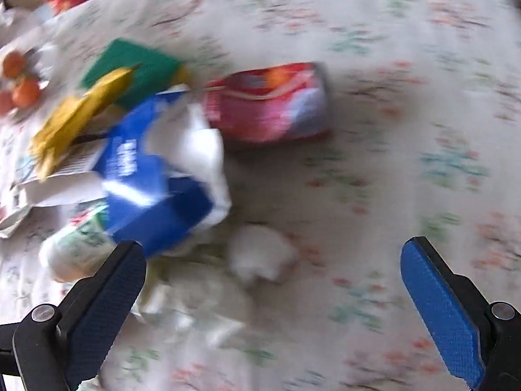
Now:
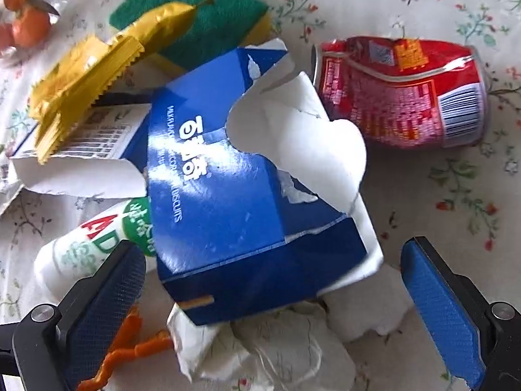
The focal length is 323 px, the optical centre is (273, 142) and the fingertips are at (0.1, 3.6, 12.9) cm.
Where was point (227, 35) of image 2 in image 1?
[156, 85]
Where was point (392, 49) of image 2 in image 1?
[262, 76]
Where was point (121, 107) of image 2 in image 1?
[90, 142]
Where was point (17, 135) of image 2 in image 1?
[23, 174]
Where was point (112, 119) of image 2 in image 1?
[86, 150]
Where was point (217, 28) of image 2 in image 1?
[149, 81]
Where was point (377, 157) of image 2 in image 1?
[262, 154]
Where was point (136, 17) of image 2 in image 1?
[97, 80]
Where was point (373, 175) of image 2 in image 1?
[260, 167]
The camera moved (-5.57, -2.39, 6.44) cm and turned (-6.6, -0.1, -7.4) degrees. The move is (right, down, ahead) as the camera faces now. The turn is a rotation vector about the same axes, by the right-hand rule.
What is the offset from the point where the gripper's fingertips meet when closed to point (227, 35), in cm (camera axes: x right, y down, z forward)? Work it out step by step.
Match in image 1: (156, 85)
Lens distortion: too large to triangulate
Estimated depth ≈ 15.3 cm
Right of the camera ≈ -2.2 cm
Down from the camera ≈ -5.3 cm
From the fingertips = (right, down, depth) - fingertips = (-2.2, -5.3, 15.3) - (0.1, 3.6, 12.9) = (-2.3, -8.9, 2.4) cm
Between the fingers? no
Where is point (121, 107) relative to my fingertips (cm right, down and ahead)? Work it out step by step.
Match in image 1: (90, 142)
Lens distortion: too large to triangulate
Estimated depth ≈ 14.3 cm
Right of the camera ≈ -7.3 cm
Down from the camera ≈ -1.7 cm
From the fingertips = (right, down, depth) - fingertips = (-7.3, -1.7, 14.3) - (0.1, 3.6, 12.9) = (-7.4, -5.3, 1.4) cm
Between the fingers? no
